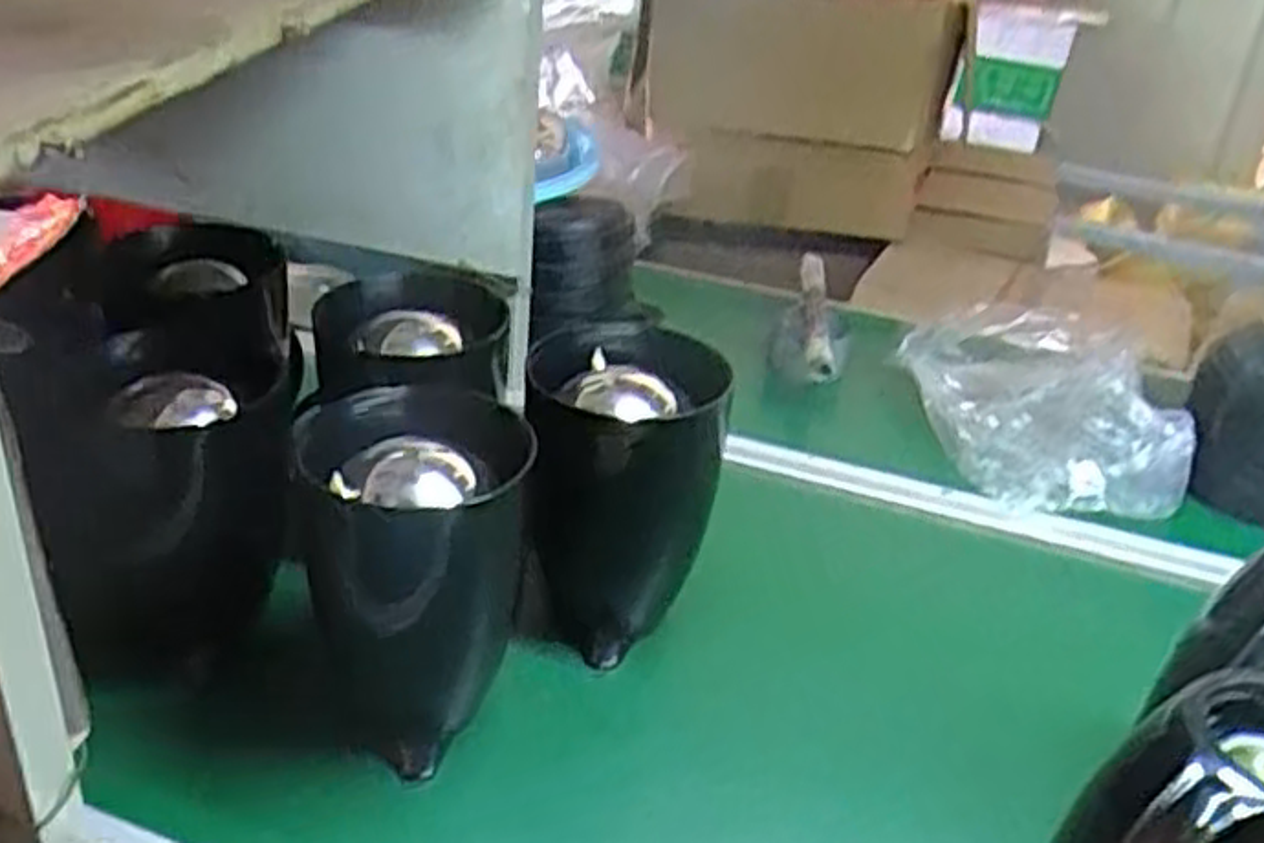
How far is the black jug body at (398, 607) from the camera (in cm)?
66.8
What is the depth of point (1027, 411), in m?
0.973
